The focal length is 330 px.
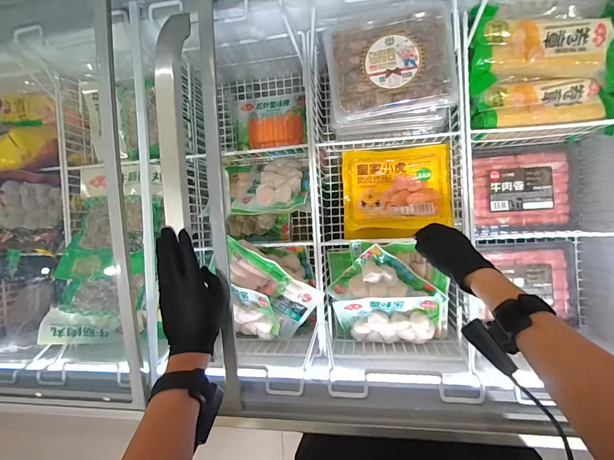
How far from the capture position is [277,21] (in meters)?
0.603

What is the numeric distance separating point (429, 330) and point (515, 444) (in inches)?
8.04

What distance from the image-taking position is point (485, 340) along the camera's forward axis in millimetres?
401

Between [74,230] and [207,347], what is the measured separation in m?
0.497

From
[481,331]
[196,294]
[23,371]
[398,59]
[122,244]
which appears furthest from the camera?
[23,371]

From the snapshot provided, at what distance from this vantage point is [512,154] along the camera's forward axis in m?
0.696

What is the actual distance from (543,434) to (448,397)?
4.68 inches

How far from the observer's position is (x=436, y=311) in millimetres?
596

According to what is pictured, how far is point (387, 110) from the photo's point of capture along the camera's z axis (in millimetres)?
591

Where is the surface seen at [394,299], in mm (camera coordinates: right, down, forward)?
(161, 129, 610)

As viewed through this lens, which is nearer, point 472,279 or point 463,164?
point 472,279

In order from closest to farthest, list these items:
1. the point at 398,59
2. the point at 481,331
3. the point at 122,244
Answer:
the point at 481,331 < the point at 122,244 < the point at 398,59

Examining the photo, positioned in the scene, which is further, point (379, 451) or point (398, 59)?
point (398, 59)

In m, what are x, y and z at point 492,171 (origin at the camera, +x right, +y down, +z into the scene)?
(0.385, -0.120, 0.683)

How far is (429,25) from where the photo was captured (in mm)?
557

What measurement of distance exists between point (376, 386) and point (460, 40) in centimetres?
60.9

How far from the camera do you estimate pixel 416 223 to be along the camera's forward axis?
0.664m

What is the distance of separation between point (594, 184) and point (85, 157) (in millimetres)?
1112

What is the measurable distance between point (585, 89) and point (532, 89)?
8.3 cm

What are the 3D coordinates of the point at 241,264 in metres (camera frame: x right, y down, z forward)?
(-0.130, 0.069, 0.656)

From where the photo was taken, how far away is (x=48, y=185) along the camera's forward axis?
721 mm

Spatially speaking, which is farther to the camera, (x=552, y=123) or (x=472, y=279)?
(x=552, y=123)

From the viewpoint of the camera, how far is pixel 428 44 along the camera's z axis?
22.08 inches
